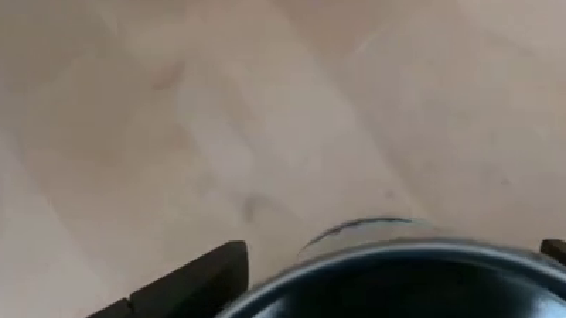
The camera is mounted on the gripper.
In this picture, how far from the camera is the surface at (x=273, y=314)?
6.9 cm

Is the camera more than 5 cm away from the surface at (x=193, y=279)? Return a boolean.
True

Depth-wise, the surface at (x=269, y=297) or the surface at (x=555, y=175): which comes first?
The surface at (x=269, y=297)

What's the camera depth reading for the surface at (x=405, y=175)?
13.7 cm

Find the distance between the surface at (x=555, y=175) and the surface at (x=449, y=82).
4.3 cm

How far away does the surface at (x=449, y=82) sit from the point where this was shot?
13.8 cm

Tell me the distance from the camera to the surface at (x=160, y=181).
15.0 cm

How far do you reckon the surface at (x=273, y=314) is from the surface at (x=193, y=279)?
2.2 cm

